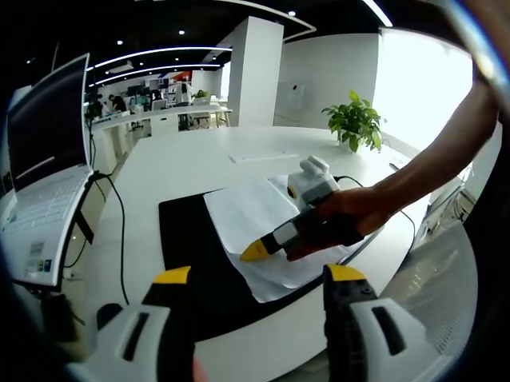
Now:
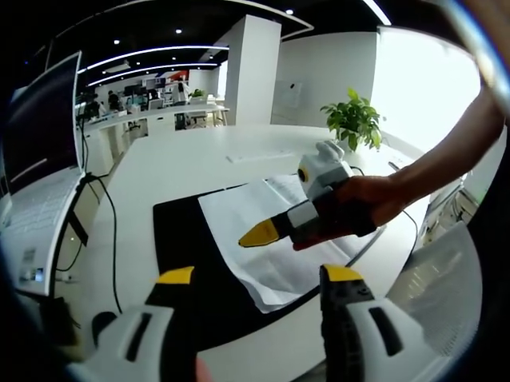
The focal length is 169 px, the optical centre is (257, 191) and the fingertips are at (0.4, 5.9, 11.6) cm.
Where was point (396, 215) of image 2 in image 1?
[384, 223]
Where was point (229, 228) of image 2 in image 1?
[232, 223]
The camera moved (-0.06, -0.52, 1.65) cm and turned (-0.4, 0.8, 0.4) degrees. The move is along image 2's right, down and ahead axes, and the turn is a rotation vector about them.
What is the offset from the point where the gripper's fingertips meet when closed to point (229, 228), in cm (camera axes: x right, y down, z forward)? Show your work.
Same point in image 1: (232, 223)
Lens distortion: small
Without the rotation = (232, 223) rotated by (0.4, -0.8, -0.4) degrees = (230, 222)
Parallax in y = 222 - 228 = -6 px, too small to triangulate
Depth by eye ~ 31.2 cm
Right of the camera ~ -5.5 cm
Down from the camera ~ 6.9 cm
From the fingertips = (right, down, depth) - fingertips = (-5.5, 6.9, 31.2) - (0.4, 5.9, 11.6) = (-5.9, 1.0, 19.6) cm
Would closing now pinch that exact spot? no
